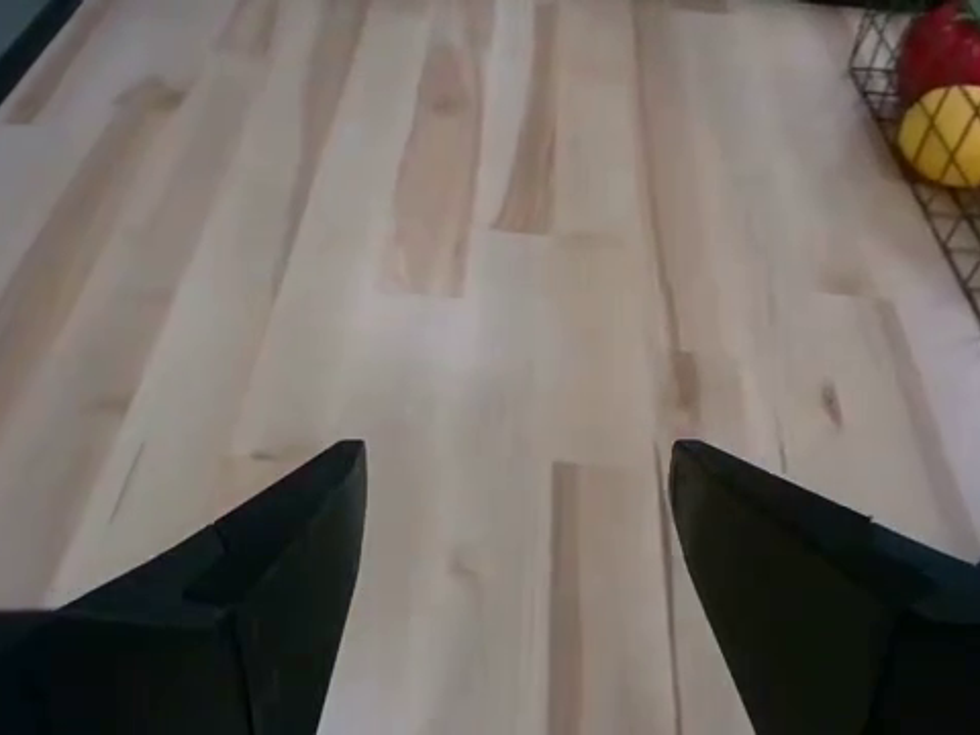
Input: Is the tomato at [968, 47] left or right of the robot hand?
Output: Right.
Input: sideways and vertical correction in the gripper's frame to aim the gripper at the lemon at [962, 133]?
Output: Right: 25.6 centimetres / up: 4.6 centimetres.
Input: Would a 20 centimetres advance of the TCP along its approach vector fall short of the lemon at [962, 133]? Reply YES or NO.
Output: YES.
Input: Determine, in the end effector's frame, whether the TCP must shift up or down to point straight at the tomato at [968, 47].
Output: Up.
